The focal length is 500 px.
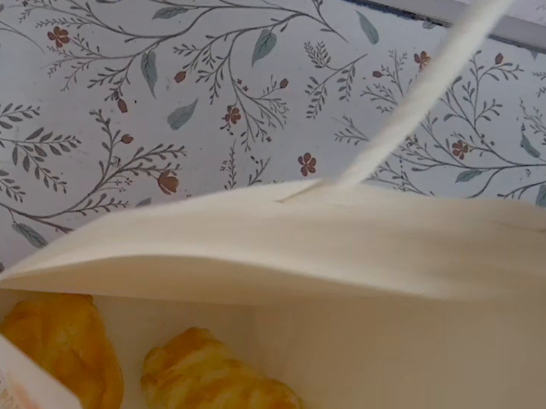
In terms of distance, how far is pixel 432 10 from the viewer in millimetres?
538

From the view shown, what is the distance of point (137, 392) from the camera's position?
0.311 metres

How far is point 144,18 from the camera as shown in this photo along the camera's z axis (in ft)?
1.251

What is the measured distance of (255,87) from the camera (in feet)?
1.382

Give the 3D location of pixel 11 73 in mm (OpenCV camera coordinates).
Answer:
(-180, -89, 322)

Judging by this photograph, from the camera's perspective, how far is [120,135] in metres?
0.357

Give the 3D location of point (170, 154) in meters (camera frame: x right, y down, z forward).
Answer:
(-0.077, -0.035, 0.375)

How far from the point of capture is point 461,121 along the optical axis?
0.518 metres

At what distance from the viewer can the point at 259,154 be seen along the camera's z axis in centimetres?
41.4

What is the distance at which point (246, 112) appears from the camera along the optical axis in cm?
41.4

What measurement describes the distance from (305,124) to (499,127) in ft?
0.625

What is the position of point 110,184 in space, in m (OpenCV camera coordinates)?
(-0.115, -0.014, 0.347)

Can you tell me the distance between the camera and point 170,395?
28.4 centimetres

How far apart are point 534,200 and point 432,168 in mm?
104

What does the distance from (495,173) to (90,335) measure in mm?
387

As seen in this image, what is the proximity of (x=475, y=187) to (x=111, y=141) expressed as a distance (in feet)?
1.044
